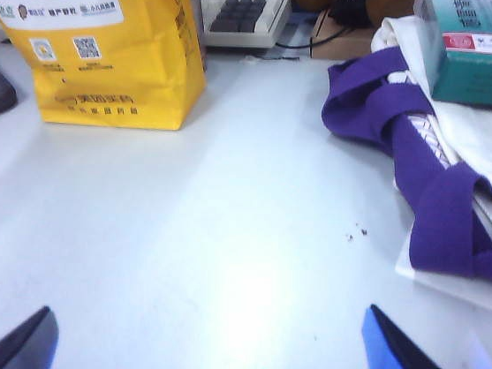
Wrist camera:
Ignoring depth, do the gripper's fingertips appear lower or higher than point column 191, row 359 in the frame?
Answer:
higher
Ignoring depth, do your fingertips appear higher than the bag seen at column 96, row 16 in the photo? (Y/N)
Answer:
N
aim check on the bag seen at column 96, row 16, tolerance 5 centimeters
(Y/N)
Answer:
N
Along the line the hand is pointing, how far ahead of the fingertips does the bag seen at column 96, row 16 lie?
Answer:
26.4 centimeters
